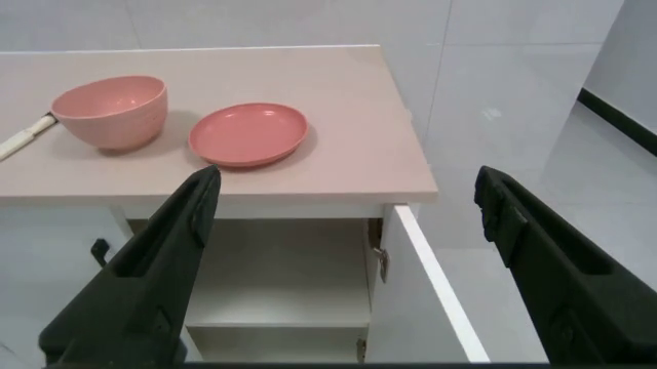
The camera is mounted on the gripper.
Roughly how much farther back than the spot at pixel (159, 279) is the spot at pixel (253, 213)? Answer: approximately 35.1 cm
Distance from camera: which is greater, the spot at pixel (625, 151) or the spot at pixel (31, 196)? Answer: the spot at pixel (625, 151)
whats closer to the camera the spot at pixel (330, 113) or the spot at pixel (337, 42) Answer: the spot at pixel (330, 113)
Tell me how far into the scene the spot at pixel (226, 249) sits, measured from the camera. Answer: approximately 78.8 cm
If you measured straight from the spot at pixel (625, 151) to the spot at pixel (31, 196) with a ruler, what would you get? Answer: approximately 218.4 cm
